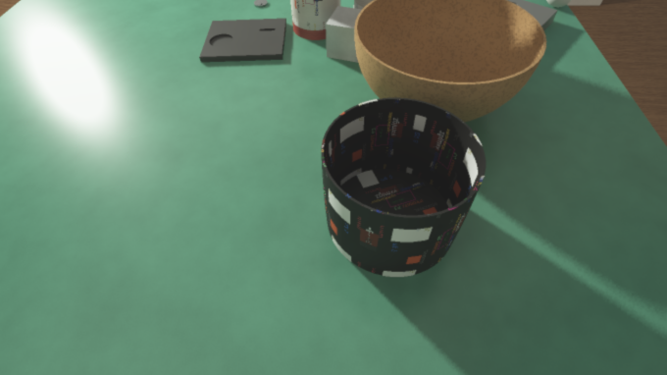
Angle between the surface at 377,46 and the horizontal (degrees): 62
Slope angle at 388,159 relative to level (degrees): 87
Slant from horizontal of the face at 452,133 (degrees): 90
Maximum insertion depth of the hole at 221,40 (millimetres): 3
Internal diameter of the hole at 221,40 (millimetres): 32
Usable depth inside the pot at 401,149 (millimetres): 85
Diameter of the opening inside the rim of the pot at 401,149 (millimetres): 111
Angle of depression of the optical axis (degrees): 53
